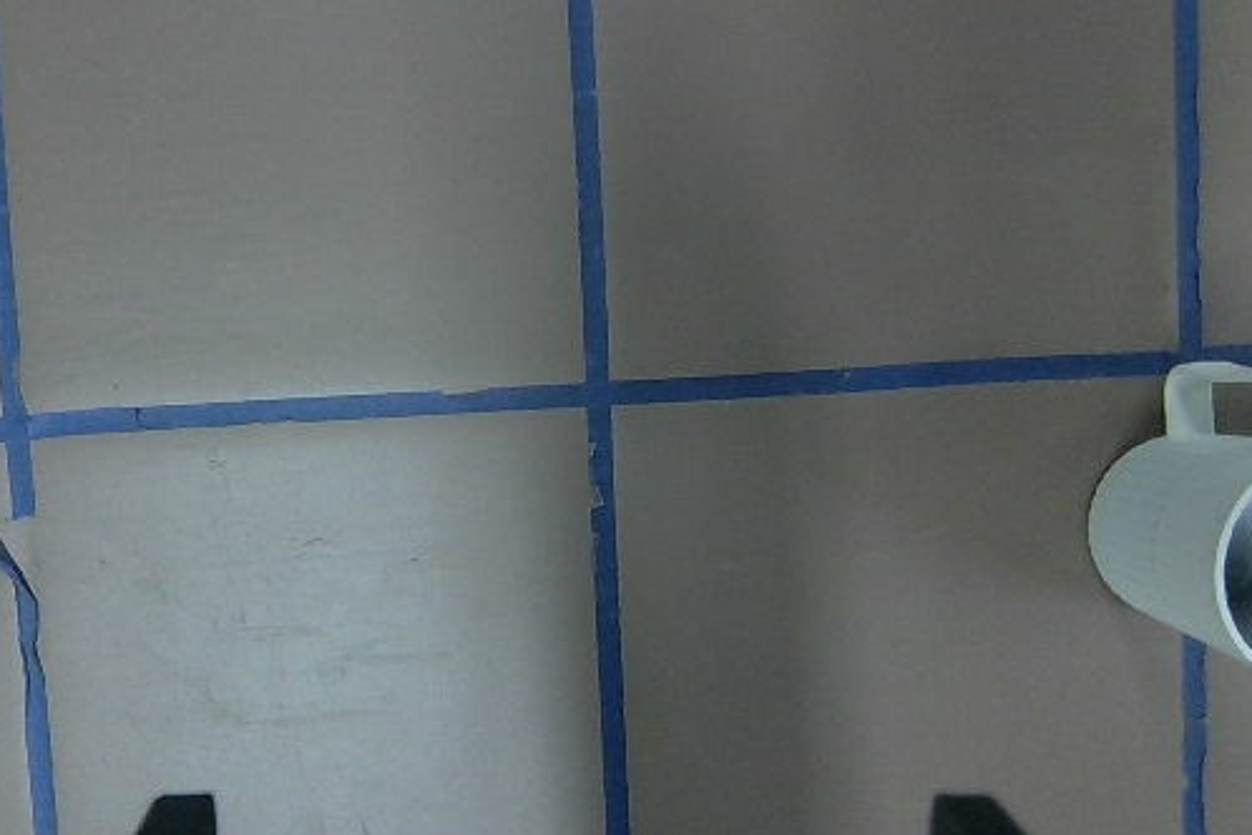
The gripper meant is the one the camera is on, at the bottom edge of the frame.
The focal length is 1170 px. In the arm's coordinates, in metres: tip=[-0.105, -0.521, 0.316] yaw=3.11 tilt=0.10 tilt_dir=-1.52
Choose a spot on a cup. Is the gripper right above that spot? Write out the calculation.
Cup: at (1180, 519)
Spot straight below the gripper: (518, 531)
Gap right in the picture ≈ 0.231 m
Gap up in the picture ≈ 0.009 m
Picture right, in the arm's axes = (cos(yaw), sin(yaw)) = (cos(3.11), sin(3.11)) = (-1.000, 0.032)
Picture up, in the arm's axes = (-sin(yaw), cos(yaw)) = (-0.032, -1.000)
Move = gap right * picture right + gap up * picture up = 0.231 * (-1.000, 0.032) + 0.009 * (-0.032, -1.000) = (-0.231, -0.002) m
Target = tip + move = (-0.105, -0.521) + (-0.231, -0.002) = (-0.336, -0.523) m
Distance to move = sqrt((-0.231)^2 + (-0.002)^2) = 0.231 m
Lined up (within 0.02 m)? 0.231 >= 0.02, so no
